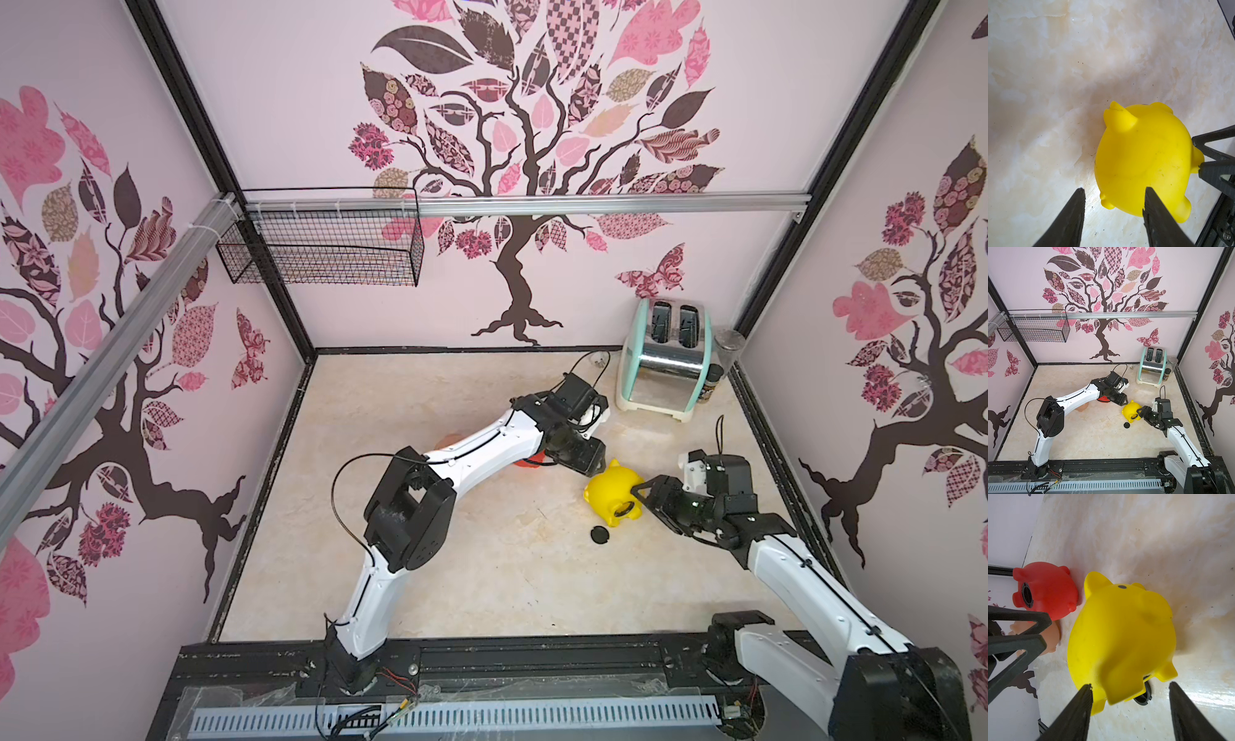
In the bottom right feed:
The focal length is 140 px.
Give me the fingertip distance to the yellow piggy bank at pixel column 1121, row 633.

3.8 cm

